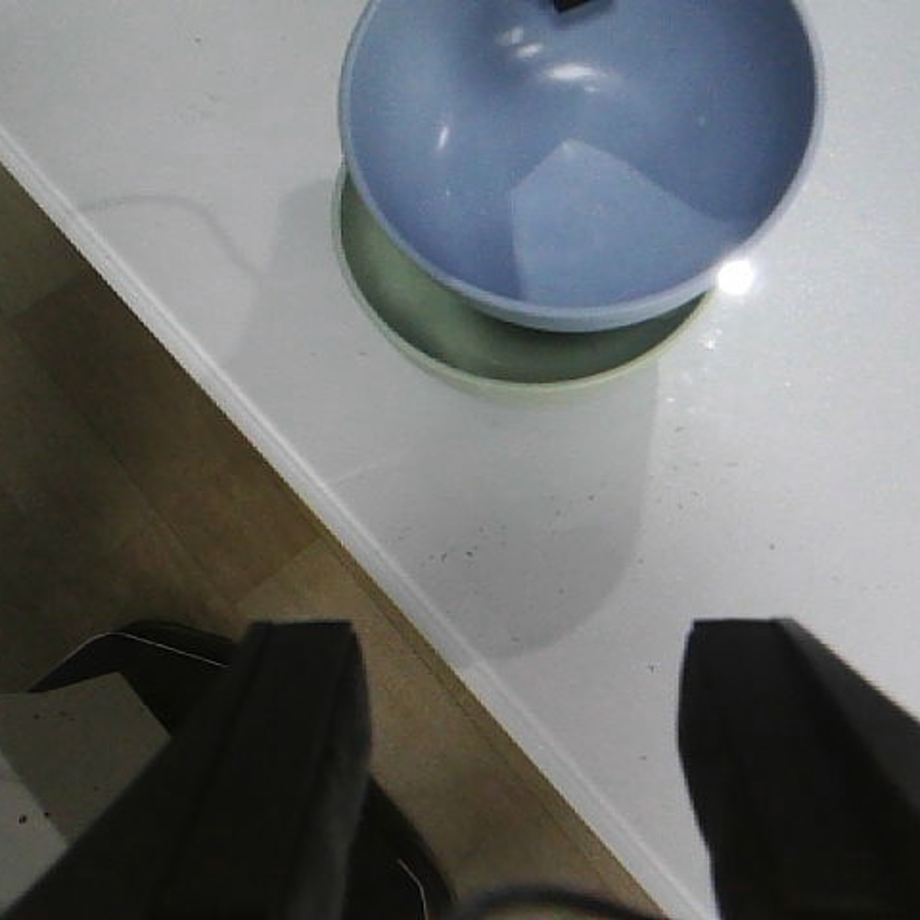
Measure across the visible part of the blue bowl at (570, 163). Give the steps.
True span ~ 13.3 cm
Opposite edges: (347, 165), (800, 165)
Span in pixels = 800 - 347 = 453 px
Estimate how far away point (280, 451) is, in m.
0.35
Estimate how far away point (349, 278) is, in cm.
30.5
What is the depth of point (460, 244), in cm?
33.8
